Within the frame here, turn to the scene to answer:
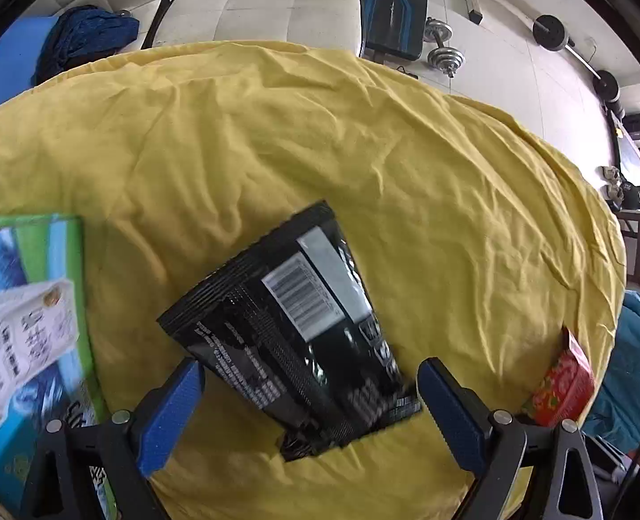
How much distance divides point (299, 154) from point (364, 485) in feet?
0.631

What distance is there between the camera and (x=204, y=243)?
0.096 metres

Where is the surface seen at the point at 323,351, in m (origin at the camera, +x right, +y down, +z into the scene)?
(0.002, 0.035, 0.101)

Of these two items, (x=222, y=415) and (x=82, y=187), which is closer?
(x=82, y=187)

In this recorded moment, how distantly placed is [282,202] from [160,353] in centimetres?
8.8

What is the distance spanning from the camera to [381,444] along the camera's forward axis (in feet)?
0.418

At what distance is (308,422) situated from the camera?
0.100 m

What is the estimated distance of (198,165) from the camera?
9.1 centimetres

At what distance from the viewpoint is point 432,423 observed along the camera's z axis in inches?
5.07

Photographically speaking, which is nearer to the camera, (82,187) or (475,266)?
(82,187)

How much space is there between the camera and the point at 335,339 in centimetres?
10.1

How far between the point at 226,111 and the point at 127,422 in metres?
0.114

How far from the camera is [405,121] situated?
0.102 meters

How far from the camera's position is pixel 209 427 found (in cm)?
11.4

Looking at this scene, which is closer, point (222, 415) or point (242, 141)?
point (242, 141)

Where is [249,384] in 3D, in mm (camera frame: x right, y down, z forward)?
(-28, 49, 97)

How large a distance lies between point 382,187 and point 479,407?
8.9cm

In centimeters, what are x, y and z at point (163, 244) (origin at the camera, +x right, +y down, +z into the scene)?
(-6.1, -0.7, 9.4)

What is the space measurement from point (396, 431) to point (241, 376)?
0.094 metres

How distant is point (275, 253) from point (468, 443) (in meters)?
0.093

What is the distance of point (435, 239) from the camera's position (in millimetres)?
111
